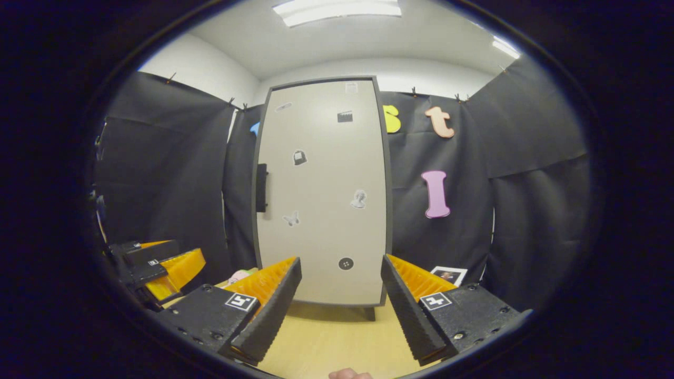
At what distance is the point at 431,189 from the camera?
79.8cm

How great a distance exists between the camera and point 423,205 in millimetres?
804

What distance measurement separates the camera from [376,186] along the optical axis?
406 millimetres

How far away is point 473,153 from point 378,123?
29.83 inches

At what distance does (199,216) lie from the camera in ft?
2.792

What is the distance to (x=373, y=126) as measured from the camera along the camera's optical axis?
417 mm

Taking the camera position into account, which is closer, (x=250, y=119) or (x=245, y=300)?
(x=245, y=300)

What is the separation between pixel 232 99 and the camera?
1060 millimetres

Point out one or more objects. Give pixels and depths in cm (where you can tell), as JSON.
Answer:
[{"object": "worktop", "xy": [327, 337]}, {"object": "dark handle", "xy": [261, 187], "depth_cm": 42.3}, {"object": "cabinet", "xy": [321, 194], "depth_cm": 43.0}]

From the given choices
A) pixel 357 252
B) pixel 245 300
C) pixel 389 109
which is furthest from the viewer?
pixel 389 109

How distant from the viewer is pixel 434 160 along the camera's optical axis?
80.8 cm

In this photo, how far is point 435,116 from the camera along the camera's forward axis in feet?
2.680

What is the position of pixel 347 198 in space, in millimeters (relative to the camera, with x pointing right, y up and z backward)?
(23, -13, -418)

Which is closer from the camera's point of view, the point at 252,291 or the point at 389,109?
the point at 252,291

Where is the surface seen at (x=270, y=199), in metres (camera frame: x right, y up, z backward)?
(-0.191, -0.020, -0.451)

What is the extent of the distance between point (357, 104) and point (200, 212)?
3.880ft

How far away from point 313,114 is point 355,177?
25.6cm

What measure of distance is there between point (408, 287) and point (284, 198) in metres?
0.410
